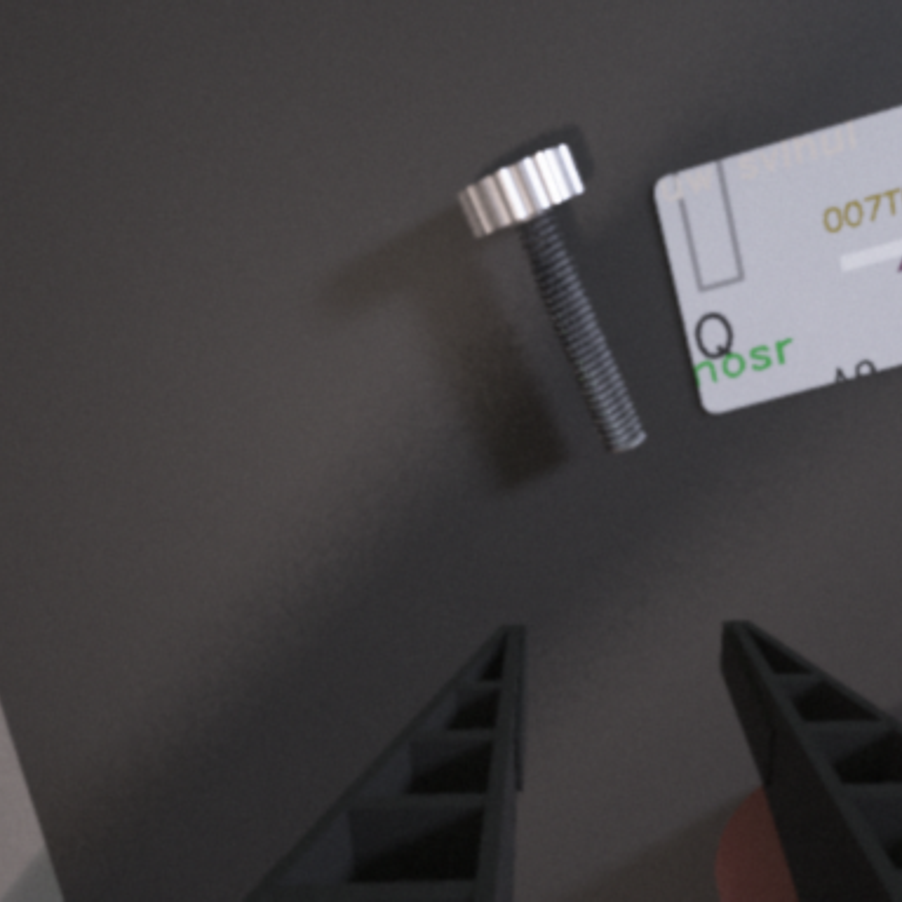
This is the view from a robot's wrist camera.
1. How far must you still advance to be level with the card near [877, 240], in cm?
around 7.3 centimeters
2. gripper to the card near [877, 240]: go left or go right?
right
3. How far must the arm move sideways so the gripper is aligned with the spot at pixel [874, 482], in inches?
2.7 inches to the right
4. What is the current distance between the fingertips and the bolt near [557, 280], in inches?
around 3.0 inches
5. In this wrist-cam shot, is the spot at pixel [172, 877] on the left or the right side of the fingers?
left
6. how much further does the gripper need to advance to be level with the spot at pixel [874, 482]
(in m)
around 0.074 meters
